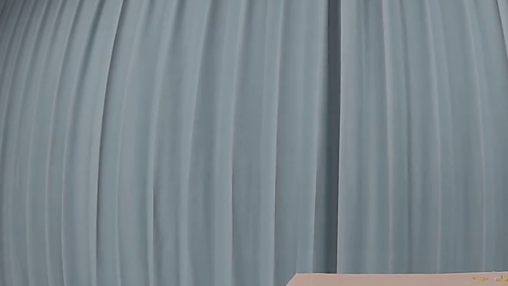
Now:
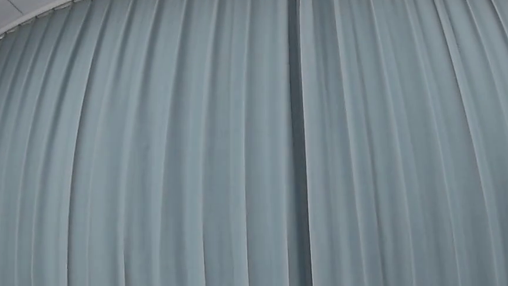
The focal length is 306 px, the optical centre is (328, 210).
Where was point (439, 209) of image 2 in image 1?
[472, 163]
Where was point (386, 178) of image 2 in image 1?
[420, 125]
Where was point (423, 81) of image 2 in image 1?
[467, 29]
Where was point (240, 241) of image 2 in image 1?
[269, 177]
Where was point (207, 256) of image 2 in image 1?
[236, 191]
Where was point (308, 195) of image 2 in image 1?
[341, 136]
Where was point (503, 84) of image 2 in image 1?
out of view
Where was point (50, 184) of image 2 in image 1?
[82, 118]
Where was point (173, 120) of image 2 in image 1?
[207, 54]
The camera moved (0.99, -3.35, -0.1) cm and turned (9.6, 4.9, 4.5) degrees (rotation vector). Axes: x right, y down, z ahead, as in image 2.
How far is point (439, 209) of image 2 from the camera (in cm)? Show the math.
Match in image 1: (472, 163)
Lens distortion: too large to triangulate
Estimated depth ≈ 131.9 cm
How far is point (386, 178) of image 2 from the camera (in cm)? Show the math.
Match in image 1: (420, 125)
Lens distortion: small
Without the rotation = (420, 125) rotated by (-9.6, -4.9, -4.5) degrees = (385, 174)
Shift in y = 174 - 178 = -4 px, too small to triangulate
Estimated depth ≈ 135.1 cm
